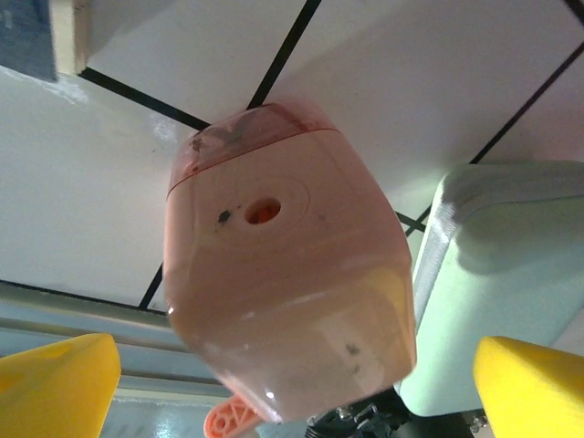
### Is the pink box seen at [283, 265] positioned on the right or on the left of the mint case seen at [497, 274], as seen in the image?
left

### When the pink box seen at [283, 265] is moved over to the mint case seen at [497, 274], does it end up farther from the camera or closer to it?
farther

### Is the pink box seen at [283, 265] skinnier than 9 cm?
yep

